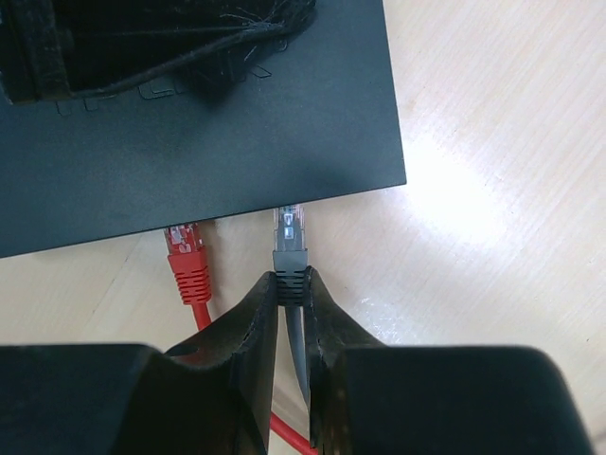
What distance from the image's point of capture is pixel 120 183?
0.421 feet

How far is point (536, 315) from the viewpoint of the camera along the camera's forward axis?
6.58 inches

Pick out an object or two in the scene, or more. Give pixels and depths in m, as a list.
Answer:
- red plug [186,254]: 0.145 m
- grey plug [288,238]: 0.136 m

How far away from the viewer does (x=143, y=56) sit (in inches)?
3.48

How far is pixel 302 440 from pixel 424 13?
0.188 meters

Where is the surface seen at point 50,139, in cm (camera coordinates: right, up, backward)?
(-8.5, 3.0, -12.4)

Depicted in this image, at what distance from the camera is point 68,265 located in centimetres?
16.0

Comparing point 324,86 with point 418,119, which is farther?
point 418,119

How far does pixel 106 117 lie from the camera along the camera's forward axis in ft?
0.403

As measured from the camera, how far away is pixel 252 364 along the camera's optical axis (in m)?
0.073

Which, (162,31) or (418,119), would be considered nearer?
(162,31)

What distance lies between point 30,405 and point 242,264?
0.130 meters

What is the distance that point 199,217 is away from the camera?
131mm

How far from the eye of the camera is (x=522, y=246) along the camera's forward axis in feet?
0.530

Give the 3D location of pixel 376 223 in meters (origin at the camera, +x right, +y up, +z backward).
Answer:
(0.030, 0.003, -0.159)

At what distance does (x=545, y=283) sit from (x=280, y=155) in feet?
0.430

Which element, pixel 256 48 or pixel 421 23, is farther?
pixel 421 23
